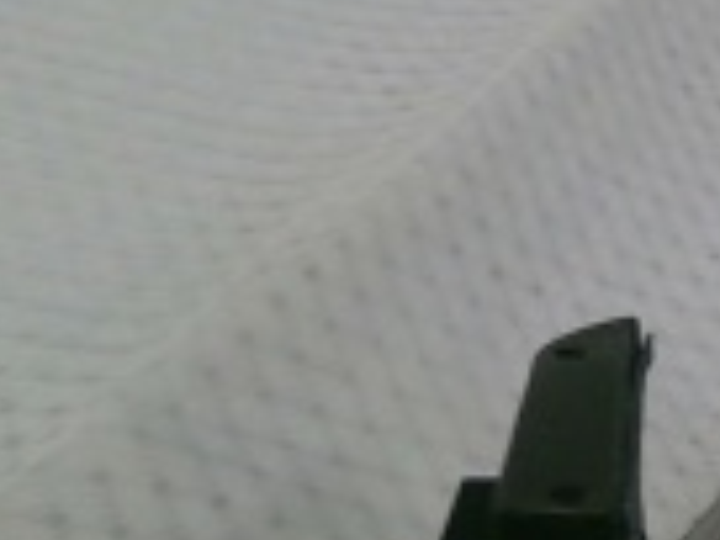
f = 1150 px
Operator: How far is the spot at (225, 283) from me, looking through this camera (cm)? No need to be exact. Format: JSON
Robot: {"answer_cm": 18}
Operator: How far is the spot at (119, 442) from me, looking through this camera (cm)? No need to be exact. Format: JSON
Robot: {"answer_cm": 16}
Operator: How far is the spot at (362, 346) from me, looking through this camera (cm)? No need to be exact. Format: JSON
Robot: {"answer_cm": 17}
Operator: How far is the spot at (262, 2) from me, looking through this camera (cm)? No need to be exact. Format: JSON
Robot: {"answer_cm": 23}
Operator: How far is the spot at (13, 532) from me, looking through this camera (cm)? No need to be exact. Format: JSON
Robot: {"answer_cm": 15}
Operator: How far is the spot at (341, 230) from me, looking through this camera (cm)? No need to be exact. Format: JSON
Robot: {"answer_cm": 18}
